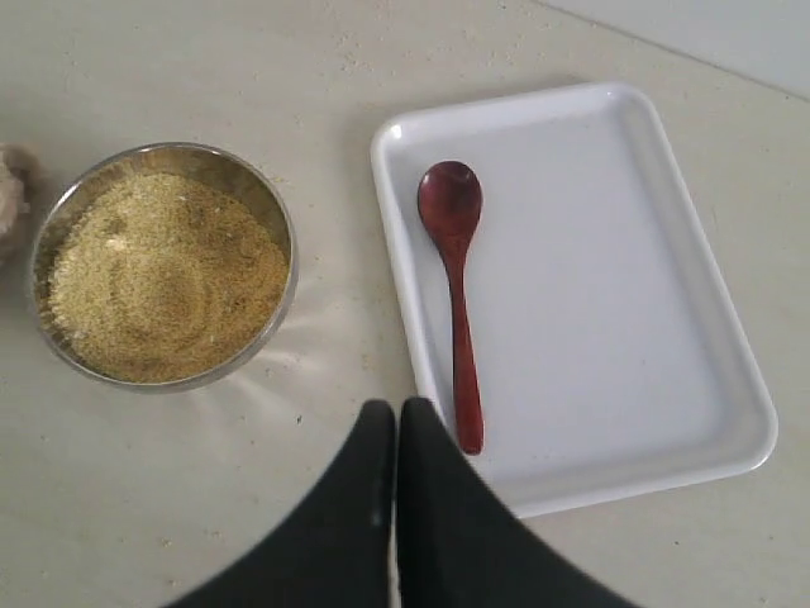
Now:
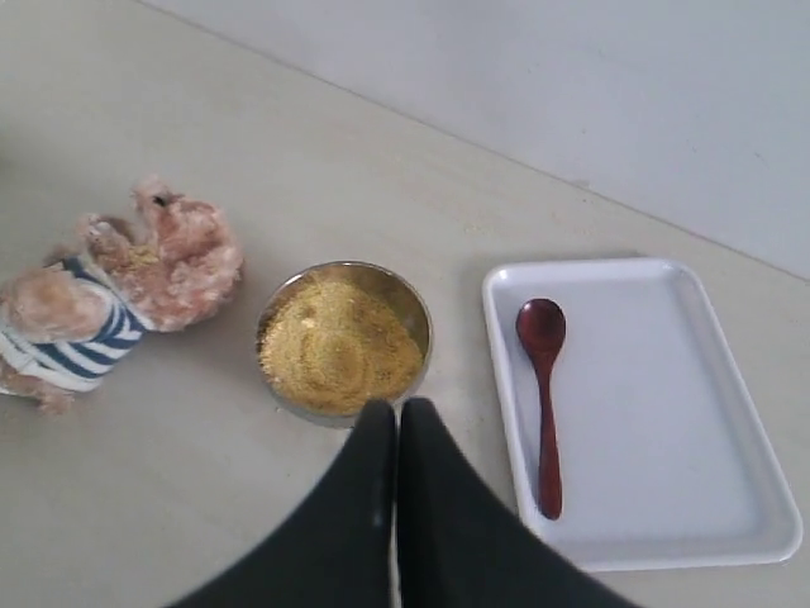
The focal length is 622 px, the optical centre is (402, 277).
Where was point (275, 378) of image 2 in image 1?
[74, 333]
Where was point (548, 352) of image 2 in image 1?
[460, 236]
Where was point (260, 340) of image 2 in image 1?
[46, 278]
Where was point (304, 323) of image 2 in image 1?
[111, 244]
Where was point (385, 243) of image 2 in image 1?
[234, 100]
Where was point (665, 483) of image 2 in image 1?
[610, 389]
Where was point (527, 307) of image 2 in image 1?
[429, 175]
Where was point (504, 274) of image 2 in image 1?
[398, 130]
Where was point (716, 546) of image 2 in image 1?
[673, 462]
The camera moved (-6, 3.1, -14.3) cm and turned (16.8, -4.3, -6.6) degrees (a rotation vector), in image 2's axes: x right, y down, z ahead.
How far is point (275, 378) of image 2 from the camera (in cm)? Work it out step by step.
Match in image 1: (74, 333)
Lens distortion: small
Without the rotation = (74, 333) rotated by (-16.8, 4.3, 6.6) degrees = (99, 483)
Parallax in x = 99 − 275 = -176 px
Pixels from centre = 99 − 402 = -303 px
Depth = (focal length × move right − pixels from centre × move ahead) / parallax = (622 × (-6) − (-303) × (-14.3)) / (-176) = (-3732 − 4332.9) / (-176) = -8064.9 / (-176) = 45.8 cm
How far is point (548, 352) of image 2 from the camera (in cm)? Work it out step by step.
Match in image 1: (460, 236)
Lens distortion: small
Without the rotation = (460, 236) rotated by (-16.8, 4.3, 6.6) degrees = (504, 431)
Parallax in y = 431 − 352 = 79 px
Pixels from centre = 431 − 277 = 154 px
Depth = (focal length × move down − pixels from centre × move ahead) / parallax = (622 × 3.1 − 154 × (-14.3)) / 79 = (1928.2 − (-2202.2)) / 79 = 4130.4 / 79 = 52.3 cm
